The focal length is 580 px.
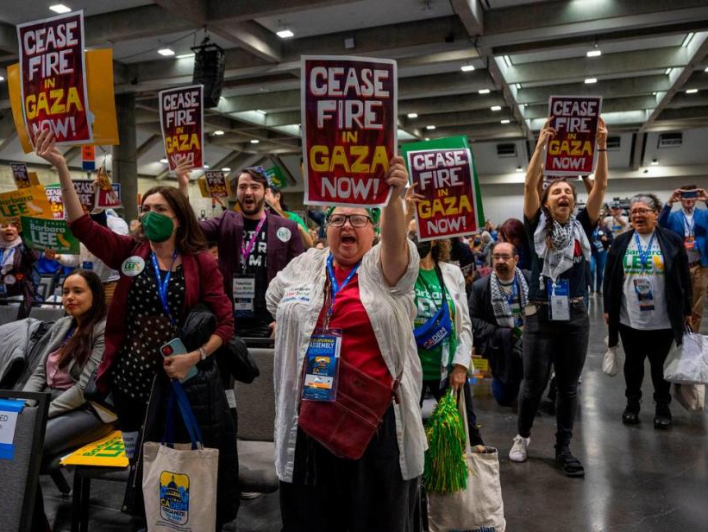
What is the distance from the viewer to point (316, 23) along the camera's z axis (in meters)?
9.17

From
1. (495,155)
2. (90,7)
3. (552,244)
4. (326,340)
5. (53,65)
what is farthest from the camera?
(495,155)

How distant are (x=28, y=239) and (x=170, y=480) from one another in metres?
3.15

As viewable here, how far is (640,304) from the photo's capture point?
4.18 m

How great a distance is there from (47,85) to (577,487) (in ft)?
11.7

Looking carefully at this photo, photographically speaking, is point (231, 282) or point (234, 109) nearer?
point (231, 282)

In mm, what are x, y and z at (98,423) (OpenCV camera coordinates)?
(-1330, 820, 3056)

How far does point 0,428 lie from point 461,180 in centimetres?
227

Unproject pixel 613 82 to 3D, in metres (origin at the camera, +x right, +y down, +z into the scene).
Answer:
(5.78, -4.08, 12.87)

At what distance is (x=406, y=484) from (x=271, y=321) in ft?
6.39

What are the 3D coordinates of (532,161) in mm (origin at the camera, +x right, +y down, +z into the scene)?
(996, -579, 3233)

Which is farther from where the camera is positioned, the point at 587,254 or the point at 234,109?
the point at 234,109

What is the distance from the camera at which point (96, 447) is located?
2913 millimetres

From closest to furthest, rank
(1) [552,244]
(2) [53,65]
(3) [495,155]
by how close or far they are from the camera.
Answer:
(2) [53,65], (1) [552,244], (3) [495,155]

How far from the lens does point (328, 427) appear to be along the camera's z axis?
1801 millimetres

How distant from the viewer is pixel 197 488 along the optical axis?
2.14m

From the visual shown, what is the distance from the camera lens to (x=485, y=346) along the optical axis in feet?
15.6

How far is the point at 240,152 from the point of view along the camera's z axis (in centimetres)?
2168

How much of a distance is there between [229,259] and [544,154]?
6.64 ft

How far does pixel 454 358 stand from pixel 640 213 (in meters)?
2.33

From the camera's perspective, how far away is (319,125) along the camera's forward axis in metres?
1.86

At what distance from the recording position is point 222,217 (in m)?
3.74

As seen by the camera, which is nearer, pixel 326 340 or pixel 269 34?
pixel 326 340
